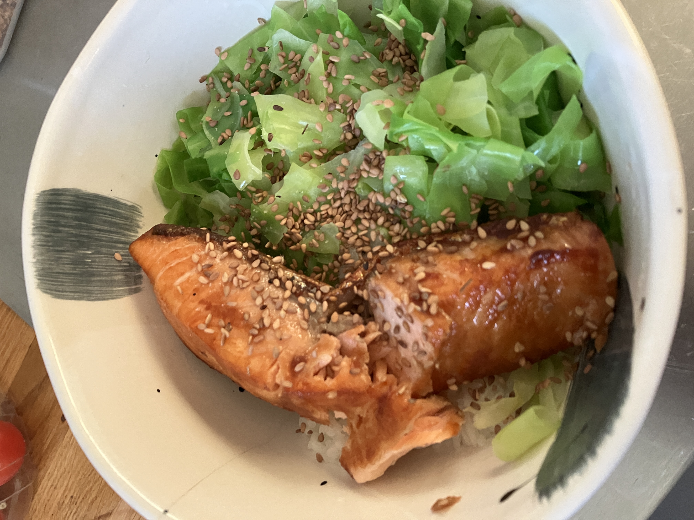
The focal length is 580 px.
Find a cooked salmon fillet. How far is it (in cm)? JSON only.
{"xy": [404, 331], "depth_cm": 15.3}
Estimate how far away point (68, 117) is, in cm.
16.9
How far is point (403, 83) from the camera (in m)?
0.169
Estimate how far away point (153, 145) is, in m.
0.191
